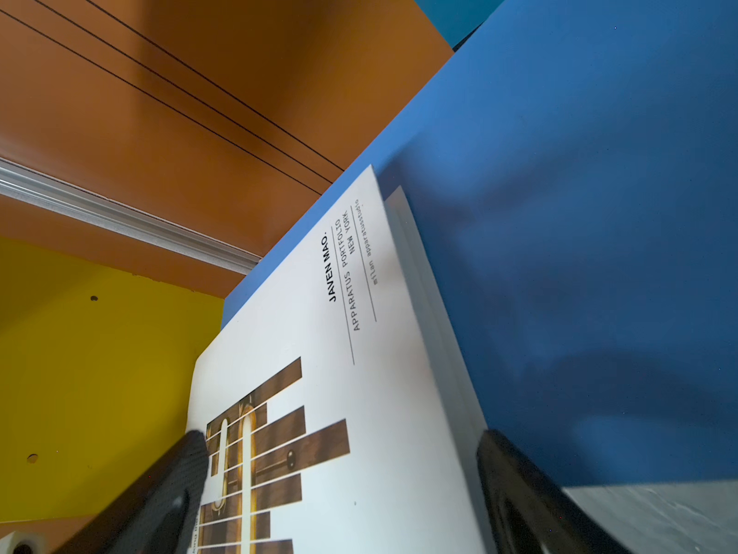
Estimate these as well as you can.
Range to the point at (x=9, y=377) in m? Leave out the unit. 0.214
Report the depth value at the point at (x=708, y=439). Report lengths in m. Leave out the unit. 0.082
Is the point at (x=574, y=203) located more distant from the camera compared to the point at (x=179, y=81)? Nope
